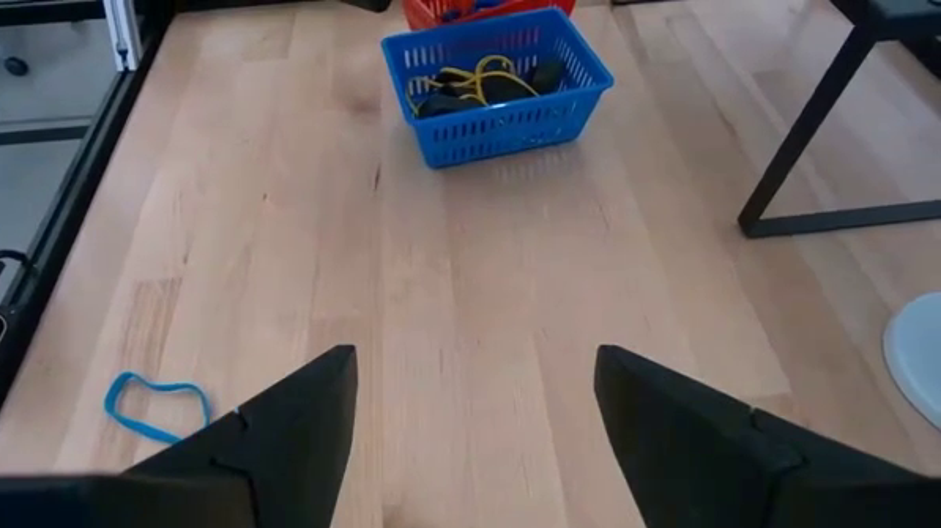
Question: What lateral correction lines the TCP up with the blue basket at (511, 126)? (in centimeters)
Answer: 4 right

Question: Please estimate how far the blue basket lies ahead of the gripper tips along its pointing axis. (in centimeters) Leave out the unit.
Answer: 30

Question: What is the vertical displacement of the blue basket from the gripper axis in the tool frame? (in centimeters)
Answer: 3 up

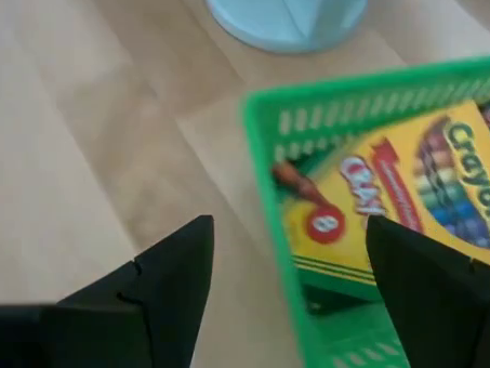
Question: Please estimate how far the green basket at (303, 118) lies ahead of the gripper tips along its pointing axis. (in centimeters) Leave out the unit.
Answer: 5

